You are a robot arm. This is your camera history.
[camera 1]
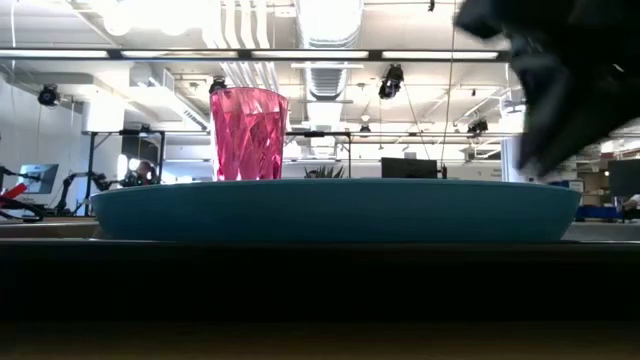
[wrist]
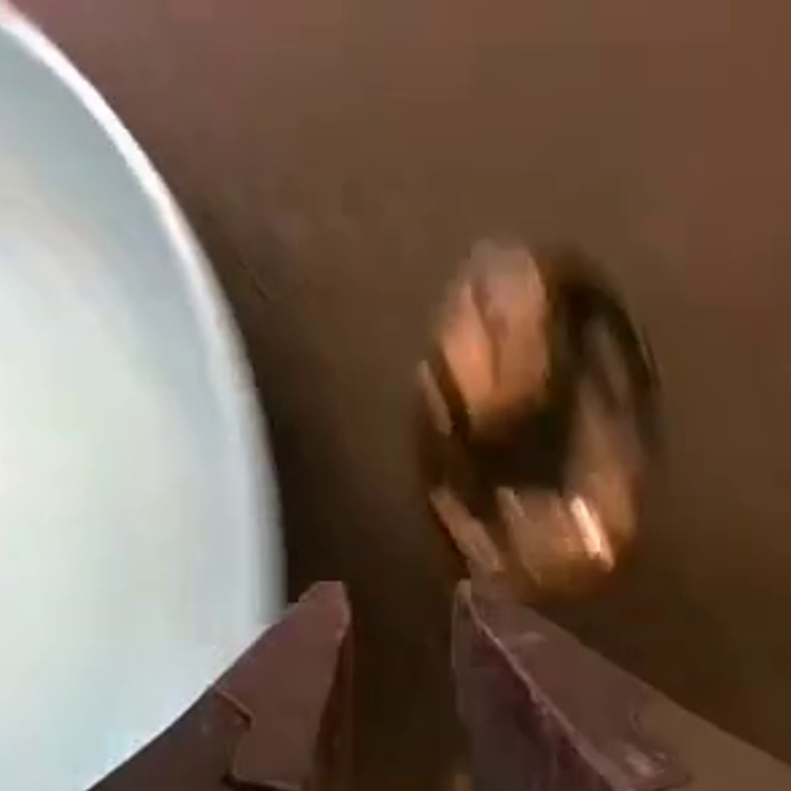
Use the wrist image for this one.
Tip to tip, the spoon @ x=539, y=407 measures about 6.5 cm.
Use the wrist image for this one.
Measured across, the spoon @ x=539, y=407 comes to 4.4 cm.
